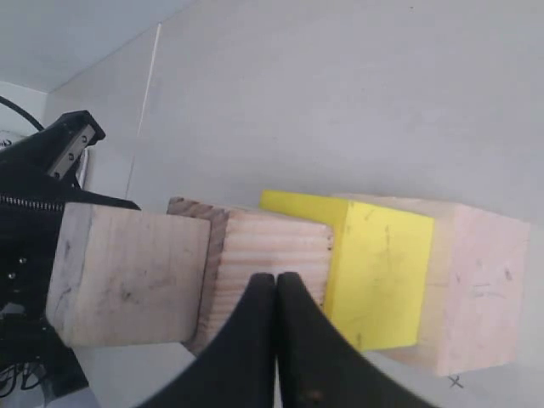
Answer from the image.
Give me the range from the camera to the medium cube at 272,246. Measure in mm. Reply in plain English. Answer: Judging by eye, the medium cube at 272,246 is 149 mm from the camera.
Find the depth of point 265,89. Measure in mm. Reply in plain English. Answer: The camera's distance to point 265,89 comes out to 486 mm.
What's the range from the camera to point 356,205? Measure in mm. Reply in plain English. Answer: The photo places point 356,205 at a depth of 168 mm.
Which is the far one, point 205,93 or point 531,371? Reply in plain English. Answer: Seen from the camera, of point 205,93 and point 531,371 the further one is point 205,93.
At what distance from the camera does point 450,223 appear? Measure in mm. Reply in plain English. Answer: Looking through the camera, point 450,223 is about 195 mm away.
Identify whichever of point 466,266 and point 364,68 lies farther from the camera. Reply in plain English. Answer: Of point 466,266 and point 364,68, the more distant from the viewpoint is point 364,68.
